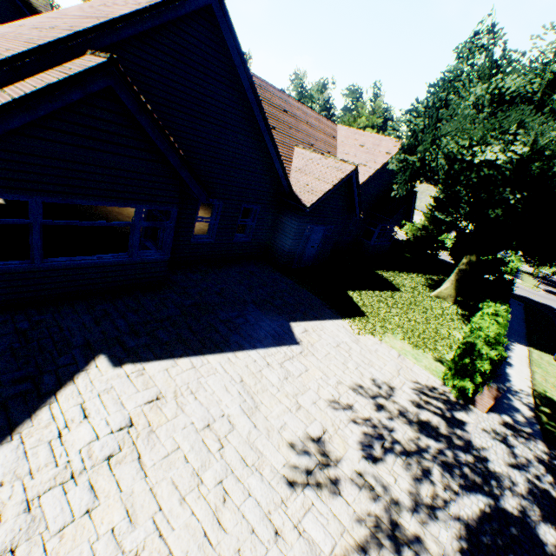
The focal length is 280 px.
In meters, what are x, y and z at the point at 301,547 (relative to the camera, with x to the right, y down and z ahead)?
(0.34, 3.88, 4.00)

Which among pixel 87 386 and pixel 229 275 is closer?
pixel 87 386

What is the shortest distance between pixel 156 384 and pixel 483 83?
59.7ft

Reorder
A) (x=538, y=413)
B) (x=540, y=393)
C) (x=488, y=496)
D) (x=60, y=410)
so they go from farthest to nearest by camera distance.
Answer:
1. (x=540, y=393)
2. (x=538, y=413)
3. (x=488, y=496)
4. (x=60, y=410)

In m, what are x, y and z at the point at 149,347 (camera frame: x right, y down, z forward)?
(-2.97, 1.60, 6.44)

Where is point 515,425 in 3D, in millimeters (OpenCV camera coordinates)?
(6834, 4235, 7996)

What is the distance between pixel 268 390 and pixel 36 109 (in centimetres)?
682

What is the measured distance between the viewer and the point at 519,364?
11.9 m

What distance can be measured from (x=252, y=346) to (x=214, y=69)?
7.84 metres

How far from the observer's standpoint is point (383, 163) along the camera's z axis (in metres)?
16.9

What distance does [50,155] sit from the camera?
543 centimetres

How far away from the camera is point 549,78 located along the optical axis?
1260 centimetres

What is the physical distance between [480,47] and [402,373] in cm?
1663

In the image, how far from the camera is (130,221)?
1272 centimetres

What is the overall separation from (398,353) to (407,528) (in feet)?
18.6

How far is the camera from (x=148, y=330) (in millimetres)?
6902

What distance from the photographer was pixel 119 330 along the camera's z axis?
660cm

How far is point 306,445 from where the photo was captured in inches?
215

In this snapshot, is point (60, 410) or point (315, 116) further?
point (315, 116)

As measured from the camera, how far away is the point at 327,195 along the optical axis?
42.9 ft

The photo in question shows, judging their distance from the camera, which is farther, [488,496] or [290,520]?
[488,496]

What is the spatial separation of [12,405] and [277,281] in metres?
8.72

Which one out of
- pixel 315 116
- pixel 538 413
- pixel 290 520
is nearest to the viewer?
pixel 290 520
